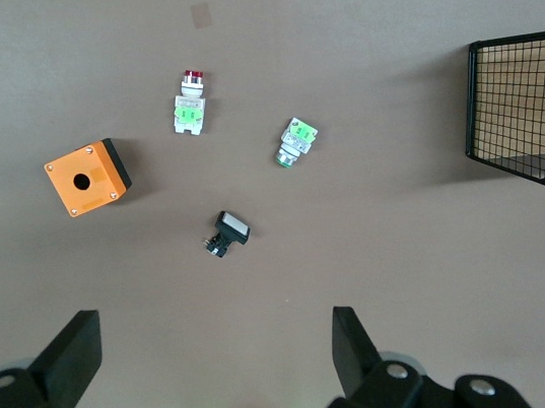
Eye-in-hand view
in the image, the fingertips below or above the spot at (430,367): above
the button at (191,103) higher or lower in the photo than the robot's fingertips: higher
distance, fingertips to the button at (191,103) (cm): 38
